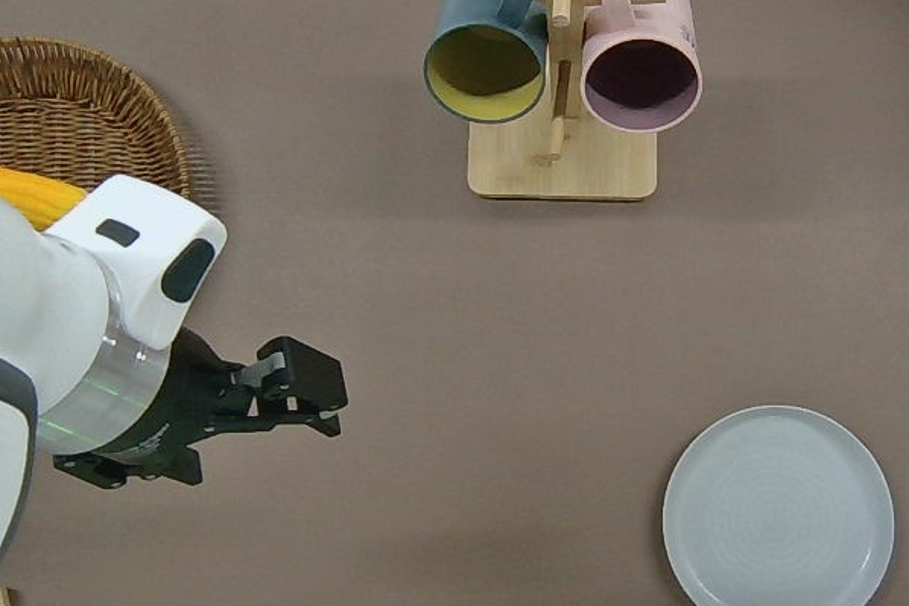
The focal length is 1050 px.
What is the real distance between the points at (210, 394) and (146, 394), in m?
0.06
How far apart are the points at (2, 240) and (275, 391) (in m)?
0.21
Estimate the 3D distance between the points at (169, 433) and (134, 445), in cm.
1.6
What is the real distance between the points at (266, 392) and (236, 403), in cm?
3.2
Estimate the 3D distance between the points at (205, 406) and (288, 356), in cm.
4.9
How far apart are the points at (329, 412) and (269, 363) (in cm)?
7.4
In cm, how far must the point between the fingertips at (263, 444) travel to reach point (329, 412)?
6.2
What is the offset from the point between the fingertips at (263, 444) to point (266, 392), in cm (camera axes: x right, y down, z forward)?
2.1, -3.7, -6.1
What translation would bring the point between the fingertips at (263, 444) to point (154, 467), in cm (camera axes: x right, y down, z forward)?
-4.0, 0.4, -6.3
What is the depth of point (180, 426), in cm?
51.0
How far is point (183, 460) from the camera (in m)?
0.64
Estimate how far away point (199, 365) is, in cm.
52.0
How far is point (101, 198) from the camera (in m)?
0.49
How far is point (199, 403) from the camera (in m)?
0.52
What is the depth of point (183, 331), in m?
0.52
